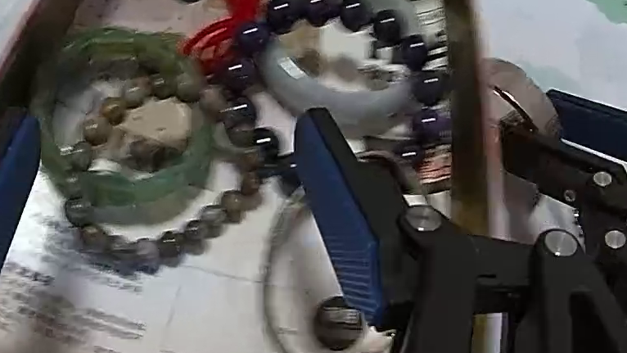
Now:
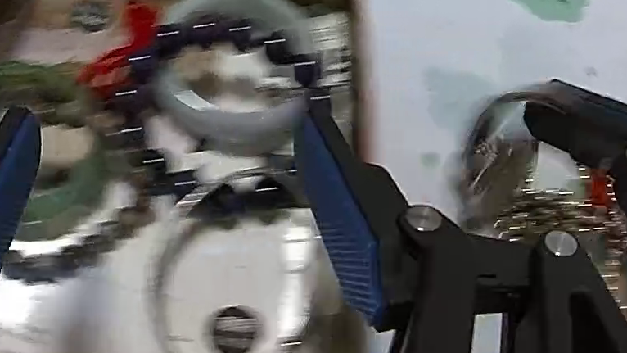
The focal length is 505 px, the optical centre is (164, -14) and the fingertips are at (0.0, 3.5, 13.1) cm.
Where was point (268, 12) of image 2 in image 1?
out of view
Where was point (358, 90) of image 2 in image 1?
[457, 76]
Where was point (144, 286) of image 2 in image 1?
[251, 275]
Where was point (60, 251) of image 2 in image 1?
[160, 238]
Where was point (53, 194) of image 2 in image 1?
[157, 176]
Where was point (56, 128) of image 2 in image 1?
[164, 102]
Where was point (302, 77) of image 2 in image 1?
[411, 59]
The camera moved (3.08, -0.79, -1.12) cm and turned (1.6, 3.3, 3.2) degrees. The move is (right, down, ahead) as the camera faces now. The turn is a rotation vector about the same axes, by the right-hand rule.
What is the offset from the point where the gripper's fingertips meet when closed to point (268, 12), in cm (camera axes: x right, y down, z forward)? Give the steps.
Same point in image 1: out of view, so can't triangulate
Depth: about 21.9 cm
Right of the camera = (x - centre x) * depth / focal length = (268 - 164) * 21.9 / 505 = 4.5 cm
Down from the camera = (y - centre y) * depth / focal length = (12 - (-14)) * 21.9 / 505 = 1.1 cm
From the fingertips = (right, down, depth) - fingertips = (4.5, 1.1, 21.9) - (0.0, 3.5, 13.1) = (4.5, -2.4, 8.8) cm
Would closing now pinch that exact spot? no
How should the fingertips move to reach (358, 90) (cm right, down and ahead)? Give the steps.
Same point in image 1: (457, 76)
Lens distortion: too large to triangulate
Depth: about 17.5 cm
Right of the camera: about 7.2 cm
Down from the camera: about 3.9 cm
From the fingertips = (right, down, depth) - fingertips = (7.2, 3.9, 17.5) - (0.0, 3.5, 13.1) = (7.2, 0.4, 4.4) cm
Would closing now pinch that exact spot? no
